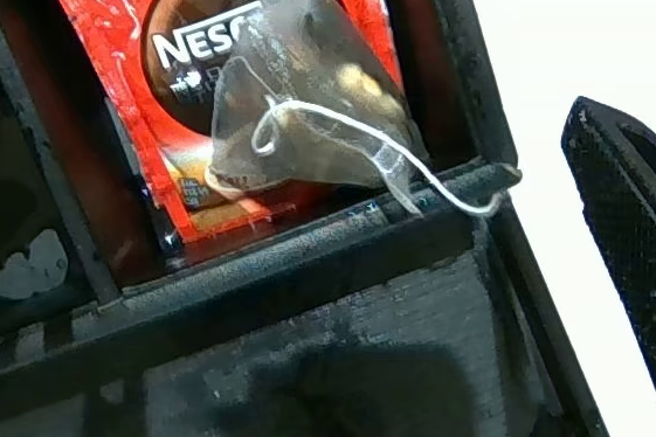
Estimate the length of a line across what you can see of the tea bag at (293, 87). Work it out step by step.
Real span ≈ 3.9 cm
Opposite edges: (217, 81), (403, 97)
Span in pixels = sqrt((403 - 217)^2 + (97 - 81)^2) = 187 px
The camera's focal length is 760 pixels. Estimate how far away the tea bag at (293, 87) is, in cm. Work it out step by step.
Depth = focal length * real span / span in pixels = 760 * 3.9 / 187 = 15.9 cm
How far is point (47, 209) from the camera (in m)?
0.203
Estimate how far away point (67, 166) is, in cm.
14.5
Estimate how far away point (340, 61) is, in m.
0.153
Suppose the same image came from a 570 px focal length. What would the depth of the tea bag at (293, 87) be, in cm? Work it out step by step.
Depth = focal length * real span / span in pixels = 570 * 3.9 / 187 = 11.9 cm
